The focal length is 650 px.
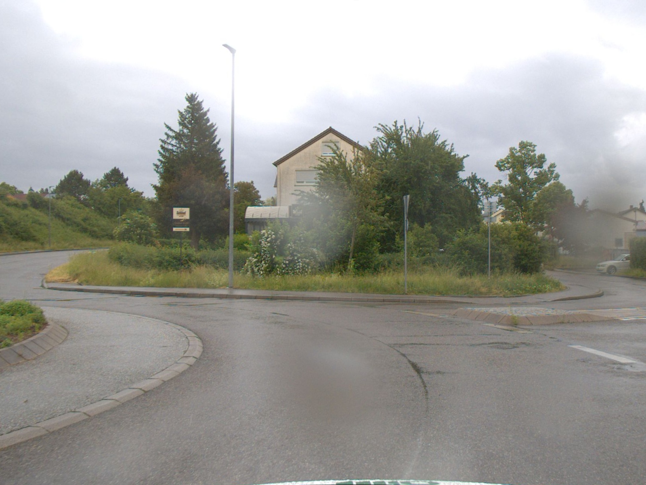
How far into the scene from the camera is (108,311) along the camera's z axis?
555 inches

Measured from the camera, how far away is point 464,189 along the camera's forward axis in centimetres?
3476

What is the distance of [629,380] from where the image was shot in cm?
749

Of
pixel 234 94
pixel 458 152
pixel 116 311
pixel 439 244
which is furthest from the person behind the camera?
pixel 458 152

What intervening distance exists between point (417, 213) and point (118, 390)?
2955 centimetres

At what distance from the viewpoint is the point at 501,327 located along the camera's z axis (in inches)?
485

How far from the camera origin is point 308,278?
23.0 meters

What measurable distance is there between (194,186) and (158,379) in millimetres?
47542

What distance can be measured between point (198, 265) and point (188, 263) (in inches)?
133

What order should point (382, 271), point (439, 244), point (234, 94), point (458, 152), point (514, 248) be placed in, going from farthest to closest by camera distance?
point (458, 152) → point (439, 244) → point (514, 248) → point (382, 271) → point (234, 94)

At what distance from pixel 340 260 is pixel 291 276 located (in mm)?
4983

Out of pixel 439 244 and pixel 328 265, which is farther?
pixel 439 244

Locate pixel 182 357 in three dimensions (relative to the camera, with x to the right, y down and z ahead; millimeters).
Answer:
(-1743, 1358, 8214)

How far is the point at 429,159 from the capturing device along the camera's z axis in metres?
34.8

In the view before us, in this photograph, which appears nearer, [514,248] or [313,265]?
[313,265]

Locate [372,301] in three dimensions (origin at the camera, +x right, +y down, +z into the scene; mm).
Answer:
(1473, 1654, 19288)

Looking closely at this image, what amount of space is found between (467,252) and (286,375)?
21.9 metres

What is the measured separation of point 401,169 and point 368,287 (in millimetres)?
12065

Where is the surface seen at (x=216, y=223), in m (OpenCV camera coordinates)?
(-8.80, -1.48, 54.50)

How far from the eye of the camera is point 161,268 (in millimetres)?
27811

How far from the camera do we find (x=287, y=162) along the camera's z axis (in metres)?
64.5

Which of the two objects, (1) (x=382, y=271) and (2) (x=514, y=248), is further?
(2) (x=514, y=248)

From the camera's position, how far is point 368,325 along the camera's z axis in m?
12.2
